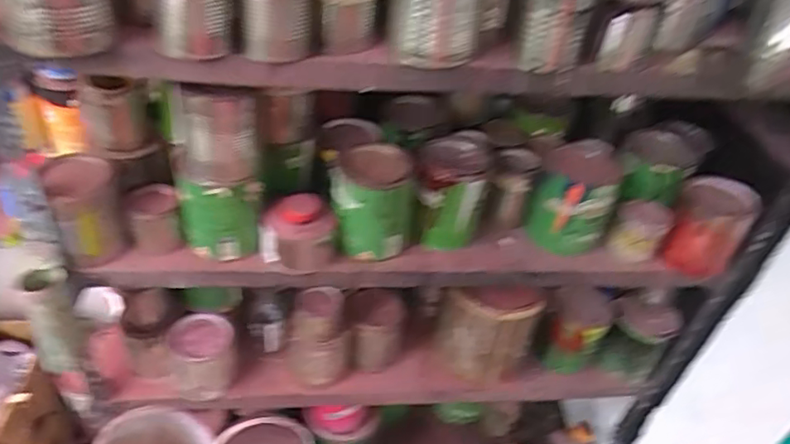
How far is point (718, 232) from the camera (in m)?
0.804
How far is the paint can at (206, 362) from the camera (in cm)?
94.0
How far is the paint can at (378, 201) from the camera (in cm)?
80.5
